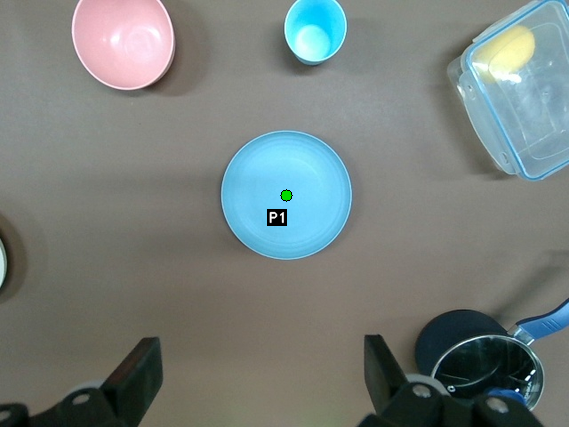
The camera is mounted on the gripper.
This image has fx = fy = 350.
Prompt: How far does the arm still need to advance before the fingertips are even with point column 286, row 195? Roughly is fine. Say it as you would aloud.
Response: thirty-nine centimetres

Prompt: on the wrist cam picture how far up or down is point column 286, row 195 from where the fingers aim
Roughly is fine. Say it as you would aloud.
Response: five centimetres up

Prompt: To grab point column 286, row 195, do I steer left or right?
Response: right

